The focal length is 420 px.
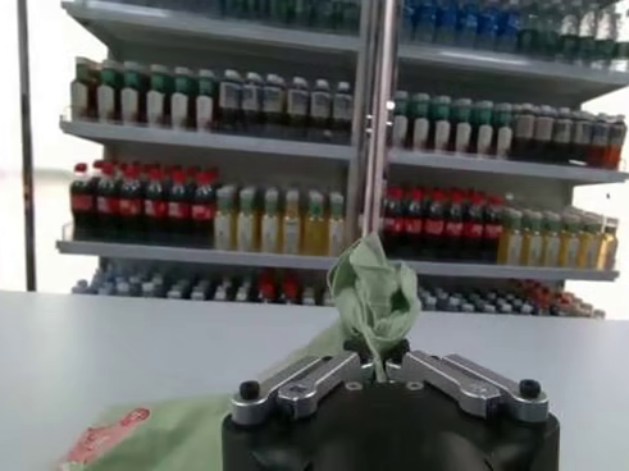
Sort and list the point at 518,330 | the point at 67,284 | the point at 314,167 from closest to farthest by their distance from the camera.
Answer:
1. the point at 518,330
2. the point at 314,167
3. the point at 67,284

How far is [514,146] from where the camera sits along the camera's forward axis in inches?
54.76

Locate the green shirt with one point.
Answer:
(373, 297)

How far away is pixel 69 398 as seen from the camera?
38.4 centimetres

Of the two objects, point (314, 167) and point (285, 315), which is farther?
point (314, 167)

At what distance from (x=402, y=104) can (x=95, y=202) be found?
1000mm

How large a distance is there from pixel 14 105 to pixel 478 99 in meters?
1.916

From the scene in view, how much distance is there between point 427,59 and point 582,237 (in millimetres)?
810

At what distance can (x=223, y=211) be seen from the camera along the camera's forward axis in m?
1.342

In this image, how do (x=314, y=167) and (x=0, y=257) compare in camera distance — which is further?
(x=0, y=257)

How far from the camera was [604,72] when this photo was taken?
53.22 inches

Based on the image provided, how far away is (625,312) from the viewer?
6.512 ft

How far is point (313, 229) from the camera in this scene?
1.364 metres

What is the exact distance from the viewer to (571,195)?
1.727m

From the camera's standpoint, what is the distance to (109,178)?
132.8 cm

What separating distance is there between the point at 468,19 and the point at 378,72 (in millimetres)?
426

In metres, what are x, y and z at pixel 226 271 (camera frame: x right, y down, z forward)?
(-0.323, 0.136, 1.598)

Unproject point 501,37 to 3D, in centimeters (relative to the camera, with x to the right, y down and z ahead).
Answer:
(62.5, -66.0, 136.4)
